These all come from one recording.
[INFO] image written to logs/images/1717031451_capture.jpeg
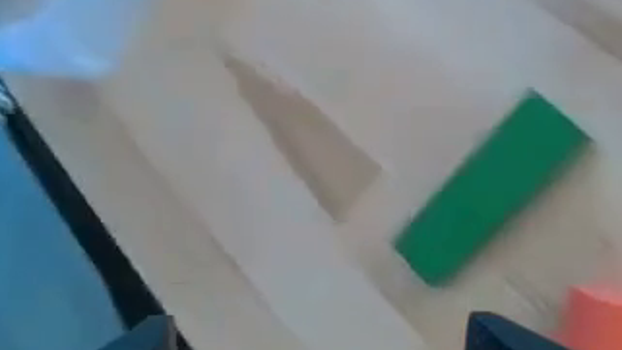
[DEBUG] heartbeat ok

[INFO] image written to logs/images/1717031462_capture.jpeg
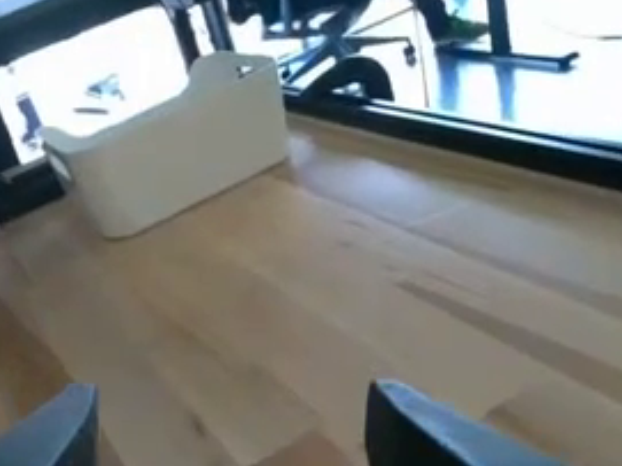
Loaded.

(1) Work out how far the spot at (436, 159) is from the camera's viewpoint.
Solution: about 574 millimetres
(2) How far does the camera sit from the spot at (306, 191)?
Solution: about 583 millimetres
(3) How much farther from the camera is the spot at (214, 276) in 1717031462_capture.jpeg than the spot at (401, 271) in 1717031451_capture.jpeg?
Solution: 240 millimetres
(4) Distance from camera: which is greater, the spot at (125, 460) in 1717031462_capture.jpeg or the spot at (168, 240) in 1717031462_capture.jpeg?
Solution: the spot at (168, 240) in 1717031462_capture.jpeg
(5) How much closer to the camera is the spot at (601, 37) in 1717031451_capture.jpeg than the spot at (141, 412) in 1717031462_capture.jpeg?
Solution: 151 millimetres
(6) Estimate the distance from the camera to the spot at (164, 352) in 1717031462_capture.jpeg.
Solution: about 427 millimetres
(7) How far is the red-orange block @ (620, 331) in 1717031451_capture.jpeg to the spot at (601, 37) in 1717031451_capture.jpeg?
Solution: about 102 millimetres
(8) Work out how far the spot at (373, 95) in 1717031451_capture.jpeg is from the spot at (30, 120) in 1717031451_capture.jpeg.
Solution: about 248 millimetres
